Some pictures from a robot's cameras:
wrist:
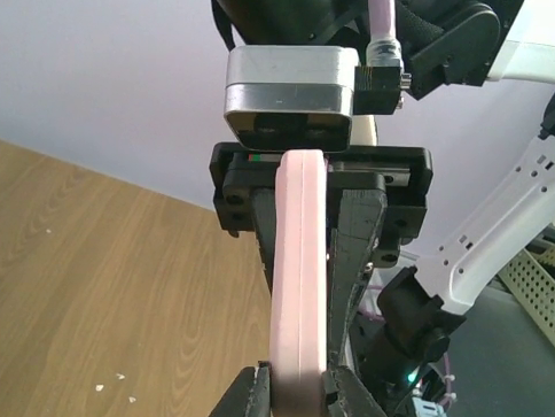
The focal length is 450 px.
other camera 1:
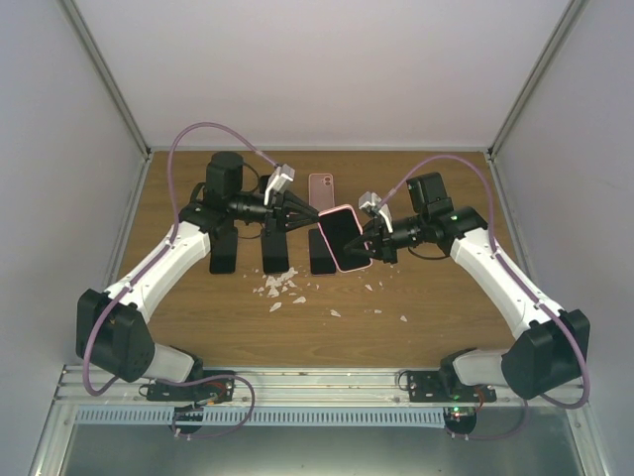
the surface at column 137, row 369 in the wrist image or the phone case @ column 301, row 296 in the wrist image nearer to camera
the phone case @ column 301, row 296 in the wrist image
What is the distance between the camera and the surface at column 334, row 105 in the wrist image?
~141 mm
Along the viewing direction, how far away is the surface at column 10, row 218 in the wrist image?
~540 mm
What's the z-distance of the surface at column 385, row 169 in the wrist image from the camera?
~201 mm
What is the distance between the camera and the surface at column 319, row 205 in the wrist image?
~113 mm
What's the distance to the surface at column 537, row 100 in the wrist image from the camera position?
~696 mm
